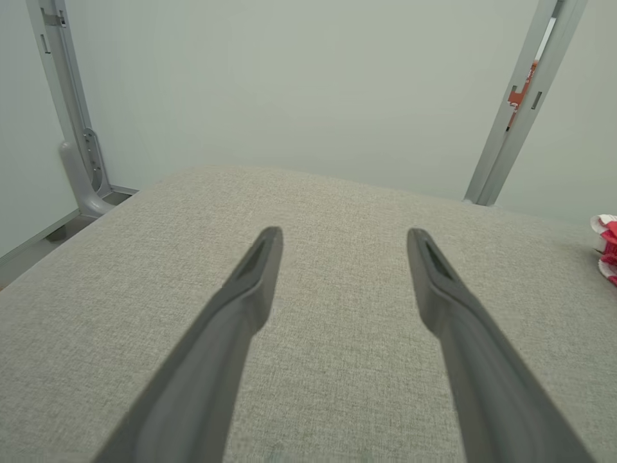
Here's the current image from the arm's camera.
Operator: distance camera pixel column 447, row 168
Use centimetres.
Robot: About 68.8 centimetres from the camera.
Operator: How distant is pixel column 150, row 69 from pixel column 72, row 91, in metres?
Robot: Best guess: 0.224 metres.
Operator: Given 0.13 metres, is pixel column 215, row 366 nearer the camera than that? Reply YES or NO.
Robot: YES
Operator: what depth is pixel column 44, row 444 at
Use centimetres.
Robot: 16.9 centimetres, roughly.
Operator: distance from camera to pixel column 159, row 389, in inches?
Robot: It's 2.4 inches away.
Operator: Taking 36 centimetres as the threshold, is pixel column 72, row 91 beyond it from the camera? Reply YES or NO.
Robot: YES
